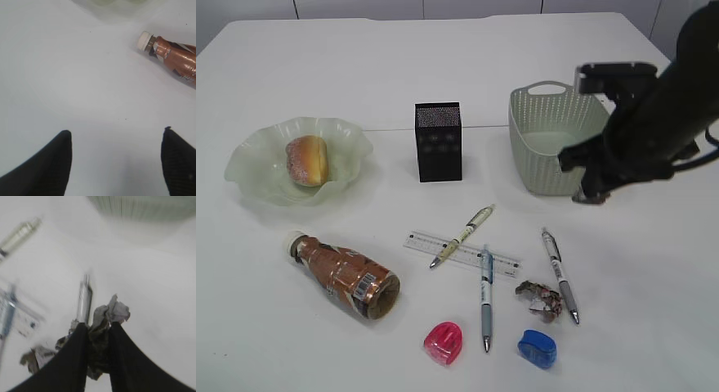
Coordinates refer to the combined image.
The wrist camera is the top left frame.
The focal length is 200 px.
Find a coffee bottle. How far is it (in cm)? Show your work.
Position in the image: (190, 65)
Edge pixels: (177, 74), (191, 45)
Apparent span = sqrt((191 - 177)^2 + (74 - 45)^2) = 32 px
Real span: about 5.3 cm
Depth = focal length * real span / apparent span = 200 * 5.3 / 32 = 33.1 cm
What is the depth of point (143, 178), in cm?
35.6
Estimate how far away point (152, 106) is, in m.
0.373
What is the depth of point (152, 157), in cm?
36.1
